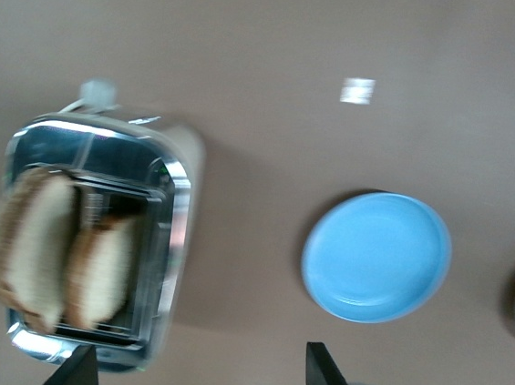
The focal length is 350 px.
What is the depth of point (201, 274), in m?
0.519
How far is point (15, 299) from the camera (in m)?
0.254
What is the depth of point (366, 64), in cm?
42.7
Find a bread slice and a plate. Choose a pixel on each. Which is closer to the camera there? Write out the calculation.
Bread slice: pixel (29, 233), depth ≈ 24.9 cm
Plate: pixel (378, 253), depth ≈ 50.3 cm
Comparison: 24.9 < 50.3
Closer: bread slice
